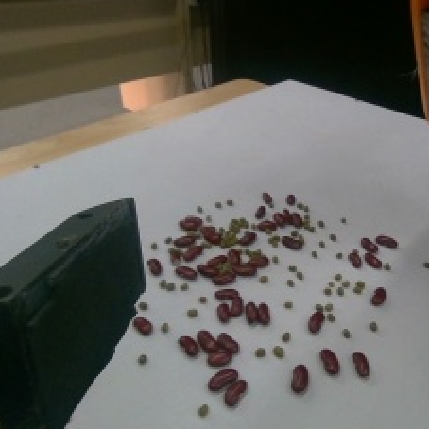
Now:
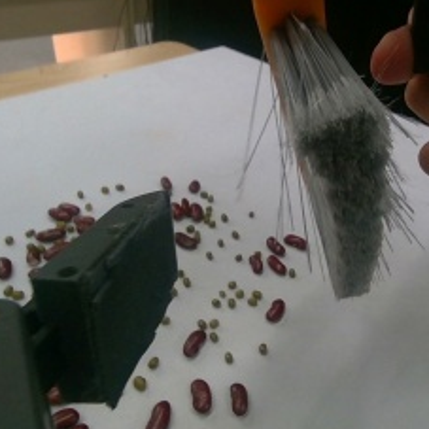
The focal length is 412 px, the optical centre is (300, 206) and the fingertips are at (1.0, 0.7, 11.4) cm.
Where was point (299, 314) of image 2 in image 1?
[399, 299]
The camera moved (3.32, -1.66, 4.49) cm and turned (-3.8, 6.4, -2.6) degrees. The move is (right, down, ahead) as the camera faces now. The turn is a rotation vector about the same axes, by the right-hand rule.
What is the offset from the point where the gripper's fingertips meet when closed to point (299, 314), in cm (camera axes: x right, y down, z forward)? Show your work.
In image 1: (399, 299)
Lens distortion: small
Without the rotation = (399, 299) rotated by (3.8, -6.4, 2.6) degrees = (347, 272)
Shift in x = 347 − 299 = 48 px
Pixels from centre = 347 − 300 = 47 px
Depth = (focal length × move right − pixels from centre × move ahead) / shift = (412 × 3.32 − 47 × 4.49) / 48 = (1367.84 − 211.03) / 48 = 1156.81 / 48 = 24.1 cm
Right of the camera = (x − centre x) × depth / focal length = (299 − 300) × 24.1 / 412 = -0.1 cm
Down from the camera = (y − centre y) × depth / focal length = (314 − 206) × 24.1 / 412 = 6.3 cm
Offset = (right, down, depth) − fingertips = (-0.1, 6.3, 24.1) − (1.0, 0.7, 11.4) = (-1.1, 5.6, 12.7) cm
Is that point where the fingertips would close? no
